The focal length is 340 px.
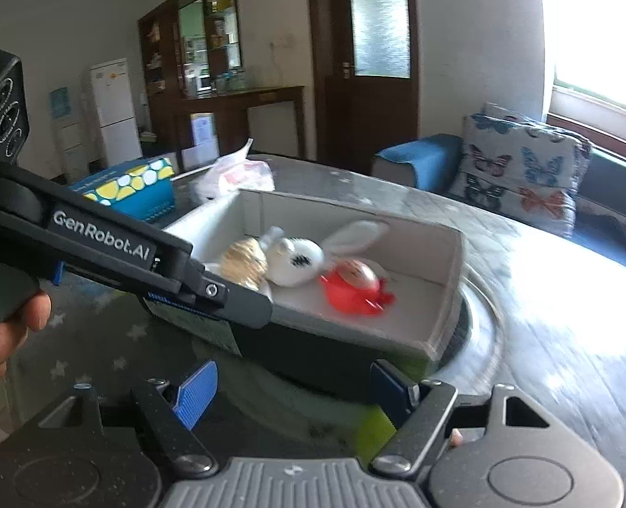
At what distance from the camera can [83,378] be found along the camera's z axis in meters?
0.246

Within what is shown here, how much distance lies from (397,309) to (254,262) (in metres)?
0.148

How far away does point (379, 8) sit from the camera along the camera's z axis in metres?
2.014

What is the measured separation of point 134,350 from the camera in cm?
28.1

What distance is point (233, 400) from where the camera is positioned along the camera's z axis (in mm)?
237

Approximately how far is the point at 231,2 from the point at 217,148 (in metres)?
1.607

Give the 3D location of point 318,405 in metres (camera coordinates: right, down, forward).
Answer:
(0.005, 0.113, 0.235)

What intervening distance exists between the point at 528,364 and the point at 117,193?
1.861 feet

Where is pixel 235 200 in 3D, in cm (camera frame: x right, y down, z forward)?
(-9.9, -6.9, 42.2)

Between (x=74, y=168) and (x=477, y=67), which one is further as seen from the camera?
(x=74, y=168)

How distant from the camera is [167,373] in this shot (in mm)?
259

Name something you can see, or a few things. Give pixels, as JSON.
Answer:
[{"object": "gray box", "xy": [448, 287]}]

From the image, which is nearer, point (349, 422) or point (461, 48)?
point (349, 422)

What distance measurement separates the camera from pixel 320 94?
94.34 inches

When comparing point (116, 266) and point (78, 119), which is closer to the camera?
point (116, 266)

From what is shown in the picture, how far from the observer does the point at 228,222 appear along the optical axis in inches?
16.62

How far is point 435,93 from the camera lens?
1.792 metres

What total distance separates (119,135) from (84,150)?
0.553m
